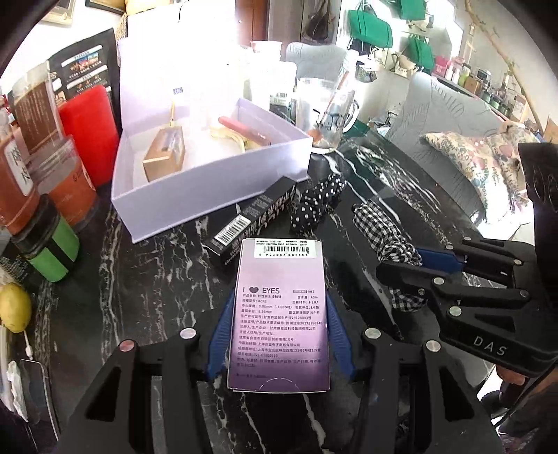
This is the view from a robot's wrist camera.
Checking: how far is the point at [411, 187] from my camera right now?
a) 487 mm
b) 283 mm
b)
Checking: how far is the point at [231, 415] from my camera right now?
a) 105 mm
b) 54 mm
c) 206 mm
a)
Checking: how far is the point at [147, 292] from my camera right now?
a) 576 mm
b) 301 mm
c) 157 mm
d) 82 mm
c)
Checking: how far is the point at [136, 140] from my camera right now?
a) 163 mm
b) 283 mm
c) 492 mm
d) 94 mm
b)
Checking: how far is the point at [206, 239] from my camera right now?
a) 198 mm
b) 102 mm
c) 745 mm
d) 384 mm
a)
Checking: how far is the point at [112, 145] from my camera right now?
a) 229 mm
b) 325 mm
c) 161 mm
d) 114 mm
a)
